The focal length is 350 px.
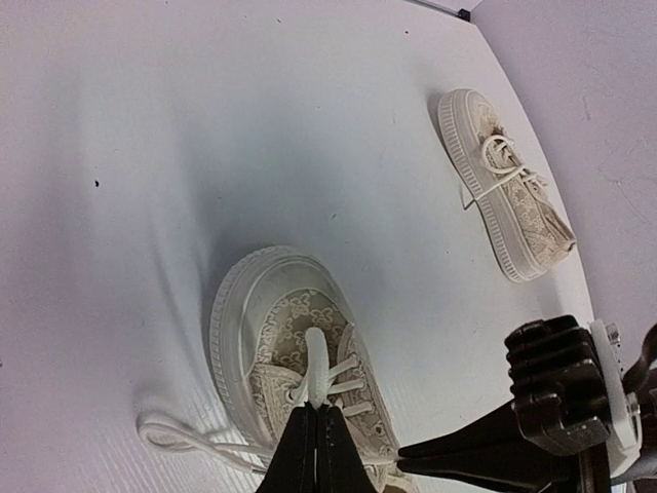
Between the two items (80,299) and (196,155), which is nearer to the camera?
(80,299)

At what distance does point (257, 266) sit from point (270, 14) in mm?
290

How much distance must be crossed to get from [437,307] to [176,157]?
10.55 inches

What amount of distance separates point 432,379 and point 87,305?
29.2 centimetres

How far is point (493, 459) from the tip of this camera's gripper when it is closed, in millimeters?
95

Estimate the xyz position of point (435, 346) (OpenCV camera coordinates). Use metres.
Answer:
(0.110, 0.101, 0.309)

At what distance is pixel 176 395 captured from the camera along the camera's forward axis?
0.20m

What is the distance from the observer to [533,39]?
20.25 inches

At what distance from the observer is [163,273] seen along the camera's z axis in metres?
0.22

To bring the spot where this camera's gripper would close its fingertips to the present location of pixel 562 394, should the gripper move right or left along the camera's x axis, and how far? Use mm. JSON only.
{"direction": "right", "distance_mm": 59}

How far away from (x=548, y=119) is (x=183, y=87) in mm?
624

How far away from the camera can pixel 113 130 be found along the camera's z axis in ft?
0.74

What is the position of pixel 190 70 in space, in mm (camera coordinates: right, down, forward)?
(-113, -149, 268)

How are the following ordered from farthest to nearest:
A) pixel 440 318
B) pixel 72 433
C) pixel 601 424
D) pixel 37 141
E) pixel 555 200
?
pixel 555 200, pixel 440 318, pixel 37 141, pixel 72 433, pixel 601 424

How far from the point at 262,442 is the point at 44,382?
0.15 meters

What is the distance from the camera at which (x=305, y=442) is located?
0.07 m

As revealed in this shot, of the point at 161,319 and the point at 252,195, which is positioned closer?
the point at 161,319

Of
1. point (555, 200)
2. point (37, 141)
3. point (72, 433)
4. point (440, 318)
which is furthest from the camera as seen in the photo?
point (555, 200)

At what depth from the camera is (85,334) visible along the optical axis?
18.6 centimetres

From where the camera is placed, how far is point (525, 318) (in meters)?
0.39

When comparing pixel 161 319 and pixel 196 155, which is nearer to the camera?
pixel 161 319

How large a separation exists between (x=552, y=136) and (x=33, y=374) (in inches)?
30.86

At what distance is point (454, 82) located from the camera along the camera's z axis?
0.45 metres

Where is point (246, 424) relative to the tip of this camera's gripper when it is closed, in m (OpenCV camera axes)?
(-0.045, 0.061, 0.098)

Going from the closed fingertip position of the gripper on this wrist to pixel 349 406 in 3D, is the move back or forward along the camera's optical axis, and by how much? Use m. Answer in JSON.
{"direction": "forward", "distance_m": 0.100}

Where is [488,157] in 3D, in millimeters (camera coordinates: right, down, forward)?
(187, -92, 351)

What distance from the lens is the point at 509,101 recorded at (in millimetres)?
527
